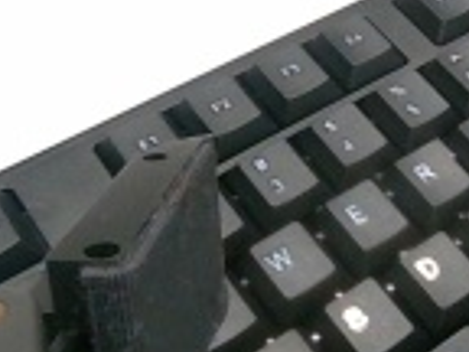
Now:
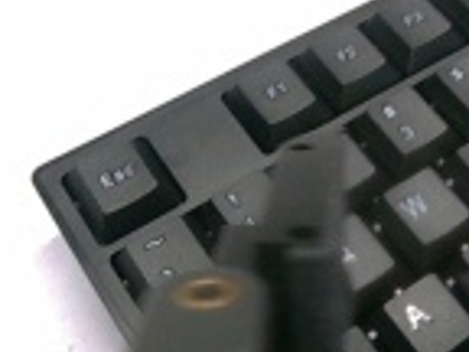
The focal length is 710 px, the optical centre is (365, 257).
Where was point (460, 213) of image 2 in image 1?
[326, 267]
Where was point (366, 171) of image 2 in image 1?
[235, 224]
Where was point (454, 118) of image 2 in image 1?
[326, 171]
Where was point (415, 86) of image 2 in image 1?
[289, 138]
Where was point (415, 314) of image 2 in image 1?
out of view
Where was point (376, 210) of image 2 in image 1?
[243, 264]
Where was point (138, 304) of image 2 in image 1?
out of view
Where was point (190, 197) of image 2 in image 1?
[54, 251]
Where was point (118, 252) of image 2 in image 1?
out of view
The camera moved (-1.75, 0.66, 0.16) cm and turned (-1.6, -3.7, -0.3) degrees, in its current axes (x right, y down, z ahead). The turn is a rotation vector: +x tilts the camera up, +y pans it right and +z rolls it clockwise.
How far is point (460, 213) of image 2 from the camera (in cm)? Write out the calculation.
Same point in image 1: (326, 267)
Lens distortion: small
Without the rotation = (326, 267) rotated by (1.6, 3.7, 0.3) degrees = (372, 247)
Disparity in x = 372 - 460 = -88 px
Pixels from centre = 372 - 365 = 7 px
Depth = (focal length · move right - pixels from centre · move ahead) / disparity = (710 · (-1.75) - 7 · 0.16) / (-88) = (-1242.5 - 1.12) / (-88) = -1243.62 / (-88) = 14.1 cm
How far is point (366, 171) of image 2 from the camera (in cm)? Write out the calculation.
Same point in image 1: (235, 224)
Lens distortion: small
Without the rotation = (235, 224) rotated by (1.6, 3.7, 0.3) degrees = (282, 204)
Disparity in x = 282 - 366 = -84 px
Pixels from centre = 282 - 365 = -83 px
Depth = (focal length · move right - pixels from centre · move ahead) / disparity = (710 · (-1.75) - (-83) · 0.16) / (-84) = (-1242.5 - (-13.28)) / (-84) = -1229.22 / (-84) = 14.6 cm
